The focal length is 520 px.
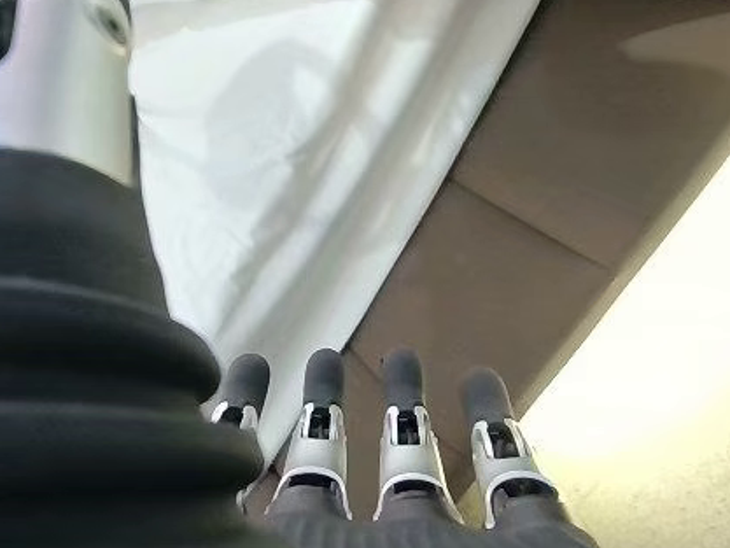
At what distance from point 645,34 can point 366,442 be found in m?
0.426

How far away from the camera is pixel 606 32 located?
43.6cm

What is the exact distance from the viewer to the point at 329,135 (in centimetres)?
44.2

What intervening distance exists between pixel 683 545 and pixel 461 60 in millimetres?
511

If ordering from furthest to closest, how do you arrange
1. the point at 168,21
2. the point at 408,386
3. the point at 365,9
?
the point at 168,21 > the point at 365,9 > the point at 408,386

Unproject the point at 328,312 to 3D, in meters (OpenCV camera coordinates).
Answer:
(-0.040, 0.040, 0.536)

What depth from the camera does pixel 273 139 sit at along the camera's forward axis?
44.5 cm

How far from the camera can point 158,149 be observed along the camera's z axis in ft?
1.765

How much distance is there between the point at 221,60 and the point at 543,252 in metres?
0.336

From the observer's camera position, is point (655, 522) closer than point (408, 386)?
No

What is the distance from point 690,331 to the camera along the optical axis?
1.848 ft

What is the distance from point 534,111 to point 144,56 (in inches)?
16.19

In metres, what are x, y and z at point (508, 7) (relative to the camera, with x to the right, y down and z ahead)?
(0.113, -0.212, 0.452)

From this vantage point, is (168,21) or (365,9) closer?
(365,9)

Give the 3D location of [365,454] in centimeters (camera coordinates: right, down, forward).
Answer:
(-0.1, 19.3, 54.3)

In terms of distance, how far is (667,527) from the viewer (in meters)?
0.540

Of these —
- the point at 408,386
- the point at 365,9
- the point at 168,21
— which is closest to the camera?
the point at 408,386

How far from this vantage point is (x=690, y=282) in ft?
1.870

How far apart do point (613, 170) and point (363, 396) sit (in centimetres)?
30.8

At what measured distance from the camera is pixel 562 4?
0.451 metres

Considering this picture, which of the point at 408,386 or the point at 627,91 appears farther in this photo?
the point at 627,91

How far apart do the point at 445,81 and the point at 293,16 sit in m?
0.137

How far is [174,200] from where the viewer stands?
51.5cm
